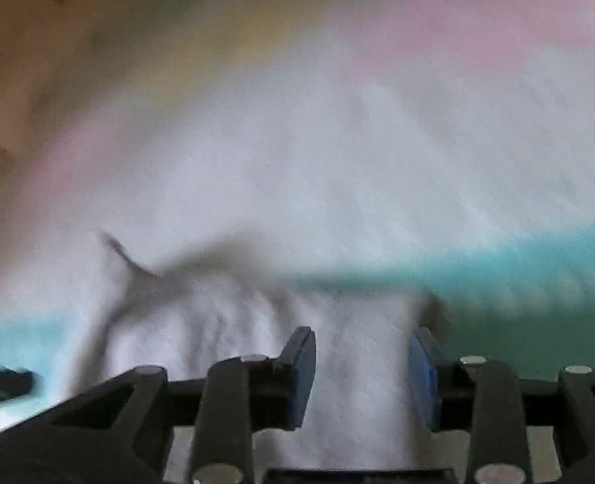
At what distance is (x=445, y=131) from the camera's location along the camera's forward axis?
37.5 cm

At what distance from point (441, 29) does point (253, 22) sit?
362 mm

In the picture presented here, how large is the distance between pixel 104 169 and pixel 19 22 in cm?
119.8

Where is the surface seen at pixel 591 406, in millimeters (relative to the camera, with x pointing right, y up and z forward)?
(50, -29, 69)

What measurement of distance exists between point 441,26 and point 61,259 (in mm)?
504

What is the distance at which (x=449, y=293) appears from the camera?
28.8cm

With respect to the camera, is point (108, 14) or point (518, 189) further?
point (108, 14)

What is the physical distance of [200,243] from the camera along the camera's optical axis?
0.421 metres

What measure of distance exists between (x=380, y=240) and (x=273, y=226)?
96 millimetres

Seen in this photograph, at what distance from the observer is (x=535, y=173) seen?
1.020ft

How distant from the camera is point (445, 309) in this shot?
281 mm

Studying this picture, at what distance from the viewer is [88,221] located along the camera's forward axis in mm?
545

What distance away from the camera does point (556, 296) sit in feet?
0.825

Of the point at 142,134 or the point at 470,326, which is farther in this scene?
the point at 142,134

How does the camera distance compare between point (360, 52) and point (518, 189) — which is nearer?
point (518, 189)

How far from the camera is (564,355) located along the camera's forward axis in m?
0.227

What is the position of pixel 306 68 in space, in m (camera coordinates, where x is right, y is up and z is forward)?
(0.007, 0.199, 0.537)
